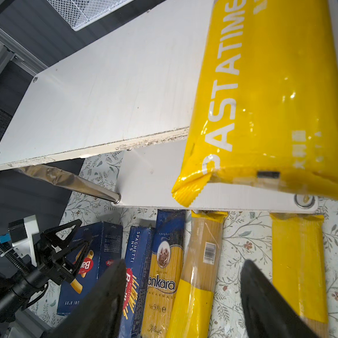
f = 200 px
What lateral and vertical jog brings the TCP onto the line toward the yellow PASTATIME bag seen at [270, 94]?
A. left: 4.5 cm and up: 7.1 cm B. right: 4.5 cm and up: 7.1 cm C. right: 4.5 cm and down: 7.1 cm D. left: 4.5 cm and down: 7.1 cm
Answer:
B
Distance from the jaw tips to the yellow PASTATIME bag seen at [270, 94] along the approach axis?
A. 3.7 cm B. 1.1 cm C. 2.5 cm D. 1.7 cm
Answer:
A
